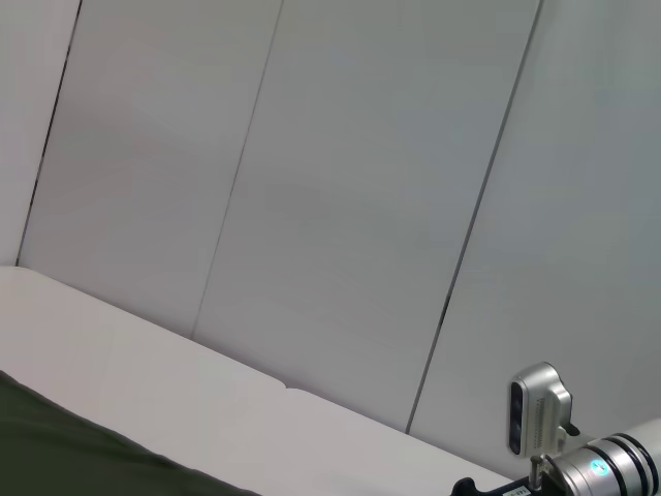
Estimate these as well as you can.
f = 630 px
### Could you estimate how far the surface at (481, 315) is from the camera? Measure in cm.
84.3

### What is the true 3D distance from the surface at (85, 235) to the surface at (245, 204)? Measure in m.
0.304

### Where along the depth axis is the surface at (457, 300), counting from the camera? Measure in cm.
85.5

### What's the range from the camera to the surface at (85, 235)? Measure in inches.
42.1

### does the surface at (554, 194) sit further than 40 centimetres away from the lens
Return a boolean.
true

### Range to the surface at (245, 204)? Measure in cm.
96.5

